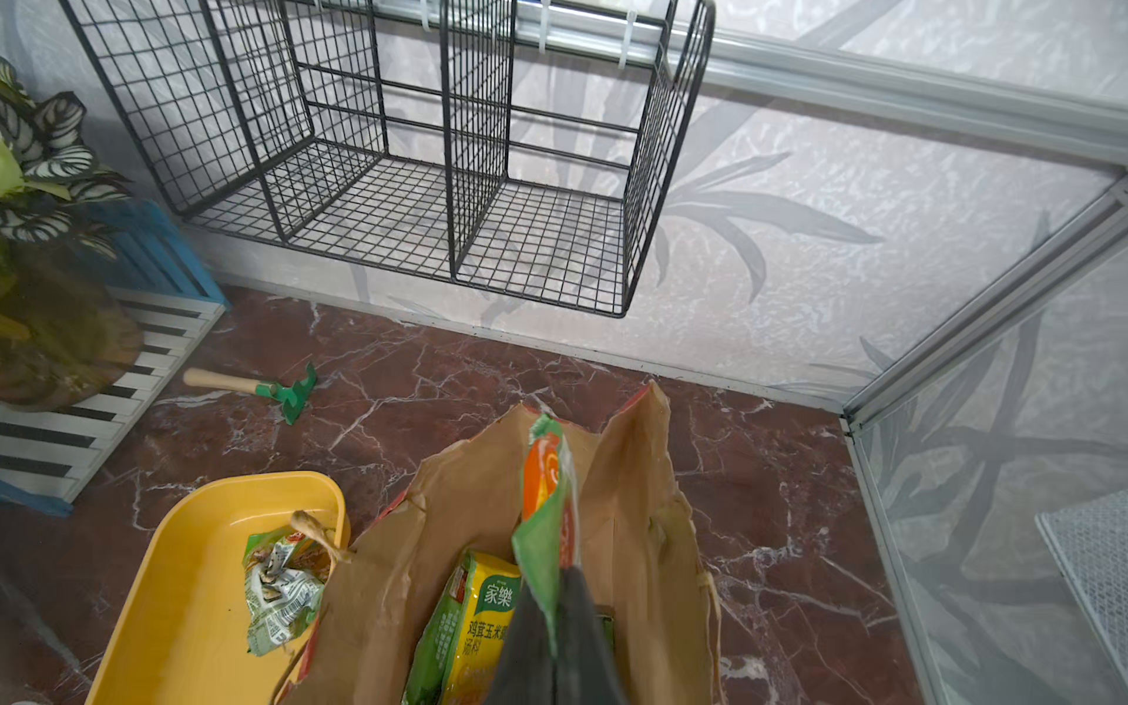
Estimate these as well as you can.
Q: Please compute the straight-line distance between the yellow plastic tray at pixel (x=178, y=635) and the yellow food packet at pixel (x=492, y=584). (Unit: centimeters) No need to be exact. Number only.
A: 31
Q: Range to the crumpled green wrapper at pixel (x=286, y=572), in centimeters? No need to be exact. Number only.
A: 36
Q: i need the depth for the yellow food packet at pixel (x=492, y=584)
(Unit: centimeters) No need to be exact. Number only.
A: 32
